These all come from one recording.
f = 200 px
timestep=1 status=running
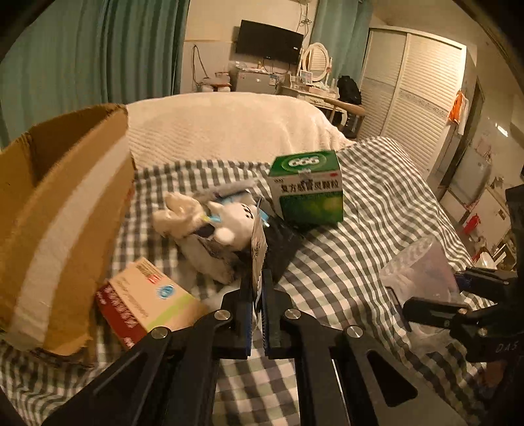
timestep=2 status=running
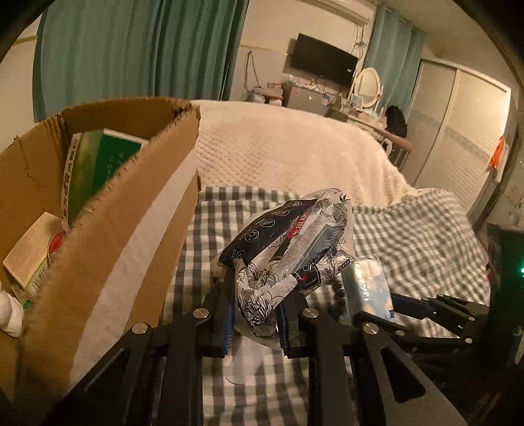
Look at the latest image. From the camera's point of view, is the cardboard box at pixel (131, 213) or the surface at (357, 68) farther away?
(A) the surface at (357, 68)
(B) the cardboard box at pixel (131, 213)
A
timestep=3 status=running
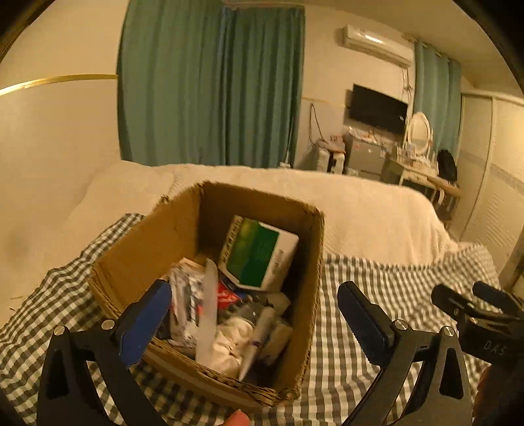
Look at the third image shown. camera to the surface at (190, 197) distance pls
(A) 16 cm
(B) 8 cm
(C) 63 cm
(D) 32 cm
D
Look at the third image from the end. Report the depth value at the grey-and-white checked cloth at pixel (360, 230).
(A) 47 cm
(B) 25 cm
B
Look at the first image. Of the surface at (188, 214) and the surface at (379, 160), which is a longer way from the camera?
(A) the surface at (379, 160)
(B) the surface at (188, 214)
A
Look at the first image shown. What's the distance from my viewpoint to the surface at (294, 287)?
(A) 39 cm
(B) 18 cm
B
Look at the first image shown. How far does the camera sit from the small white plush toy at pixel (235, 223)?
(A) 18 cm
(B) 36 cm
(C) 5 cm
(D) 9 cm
A
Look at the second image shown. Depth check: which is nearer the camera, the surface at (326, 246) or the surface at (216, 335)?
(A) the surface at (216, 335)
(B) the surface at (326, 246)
A
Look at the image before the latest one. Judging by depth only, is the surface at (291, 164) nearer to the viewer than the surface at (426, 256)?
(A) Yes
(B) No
B
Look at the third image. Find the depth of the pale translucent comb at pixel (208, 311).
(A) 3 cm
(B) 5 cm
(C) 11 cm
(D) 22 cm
D
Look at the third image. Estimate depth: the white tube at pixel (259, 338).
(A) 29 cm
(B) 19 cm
B
